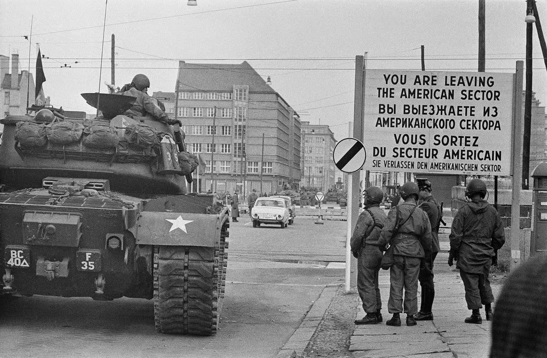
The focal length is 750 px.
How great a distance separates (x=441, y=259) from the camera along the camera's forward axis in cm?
1853

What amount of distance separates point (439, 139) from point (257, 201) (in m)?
25.5

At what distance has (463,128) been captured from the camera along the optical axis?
10.5m

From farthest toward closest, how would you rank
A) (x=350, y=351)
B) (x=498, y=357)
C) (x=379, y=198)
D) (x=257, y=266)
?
(x=257, y=266) → (x=379, y=198) → (x=350, y=351) → (x=498, y=357)

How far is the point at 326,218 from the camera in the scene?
153 feet

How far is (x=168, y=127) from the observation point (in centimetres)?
1020

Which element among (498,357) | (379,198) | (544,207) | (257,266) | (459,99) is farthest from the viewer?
(257,266)

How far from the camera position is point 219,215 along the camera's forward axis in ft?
26.7

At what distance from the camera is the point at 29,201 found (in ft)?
25.4

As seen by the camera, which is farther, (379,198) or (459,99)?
(459,99)

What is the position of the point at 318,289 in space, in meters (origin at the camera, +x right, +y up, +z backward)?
(0.77, -1.89, -12.87)

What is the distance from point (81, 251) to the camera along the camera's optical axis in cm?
758

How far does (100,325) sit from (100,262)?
1290mm

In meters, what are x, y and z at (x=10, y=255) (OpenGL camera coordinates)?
(-2.65, -0.78, -7.62)

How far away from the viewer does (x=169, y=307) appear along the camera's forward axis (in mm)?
7773

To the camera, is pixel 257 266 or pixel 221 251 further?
pixel 257 266

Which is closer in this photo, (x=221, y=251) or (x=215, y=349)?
(x=215, y=349)

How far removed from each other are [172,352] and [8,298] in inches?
149

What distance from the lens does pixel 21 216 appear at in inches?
301

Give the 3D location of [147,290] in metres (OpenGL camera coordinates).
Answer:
(-1.40, -1.24, -8.38)

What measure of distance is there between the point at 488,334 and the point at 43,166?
17.7 ft

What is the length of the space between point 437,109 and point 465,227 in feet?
7.94

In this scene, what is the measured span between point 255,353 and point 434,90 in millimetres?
4983
